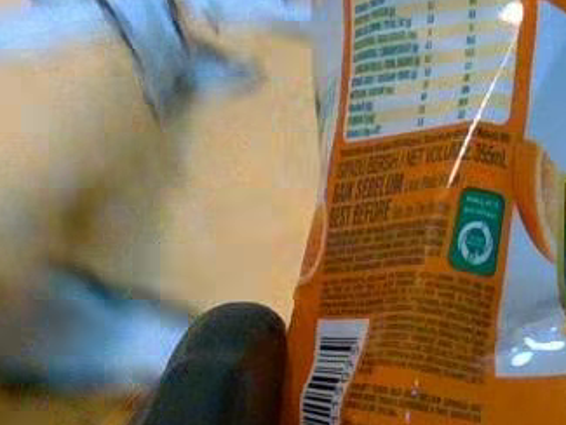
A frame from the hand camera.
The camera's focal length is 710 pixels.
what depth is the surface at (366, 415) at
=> It's 7.5 cm away.
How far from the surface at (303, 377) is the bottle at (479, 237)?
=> It's about 2.7 cm.
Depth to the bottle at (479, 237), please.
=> 7.5 cm, roughly.
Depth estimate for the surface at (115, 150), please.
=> 27.6 cm, roughly.
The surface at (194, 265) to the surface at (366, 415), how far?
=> 21.4 cm
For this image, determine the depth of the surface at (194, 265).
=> Its depth is about 28.4 cm.
